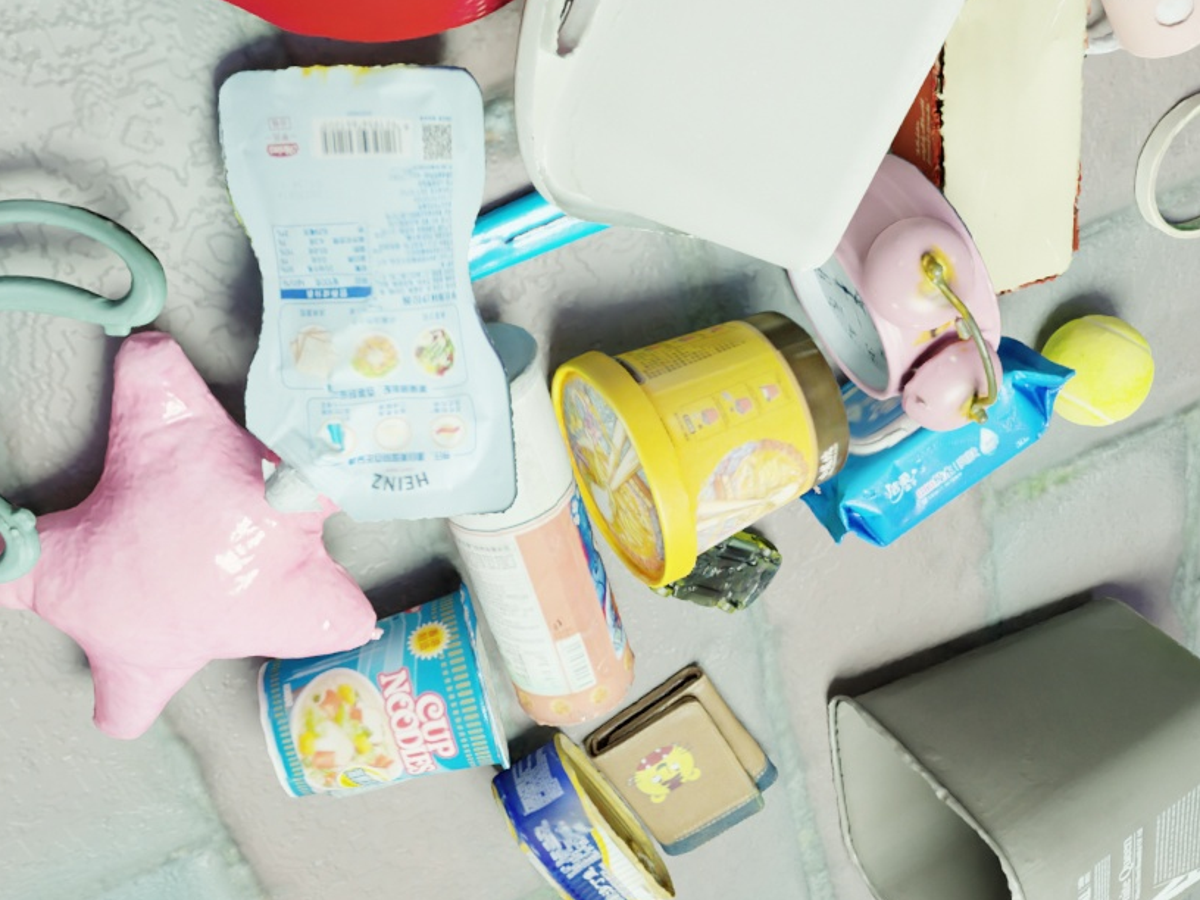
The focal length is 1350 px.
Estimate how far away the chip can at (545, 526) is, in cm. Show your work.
Opposite edges: (487, 324), (608, 714)
True size across the line of sight ≈ 20.7 cm
Size in the image = √((608 − 487)² + (714 − 324)²) = 408 px
Depth = focal length × true size / size in the image = 1350 × 20.7 / 408 = 68.5 cm
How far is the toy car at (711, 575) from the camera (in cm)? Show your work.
Opposite edges: (666, 597), (753, 528)
True size across the line of sight ≈ 6.3 cm
Size in the image = √((753 − 666)² + (597 − 528)²) = 111 px
Depth = focal length × true size / size in the image = 1350 × 6.3 / 111 = 76.6 cm
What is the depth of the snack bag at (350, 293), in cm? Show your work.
Opposite edges: (347, 65), (387, 521)
True size across the line of sight ≈ 19.2 cm
Size in the image = √((387 − 347)² + (521 − 65)²) = 458 px
Depth = focal length × true size / size in the image = 1350 × 19.2 / 458 = 56.6 cm
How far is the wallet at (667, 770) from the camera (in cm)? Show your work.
Opposite edges: (634, 701), (730, 828)
True size across the line of sight ≈ 9.9 cm
Size in the image = √((730 − 634)² + (828 − 701)²) = 159 px
Depth = focal length × true size / size in the image = 1350 × 9.9 / 159 = 84.1 cm
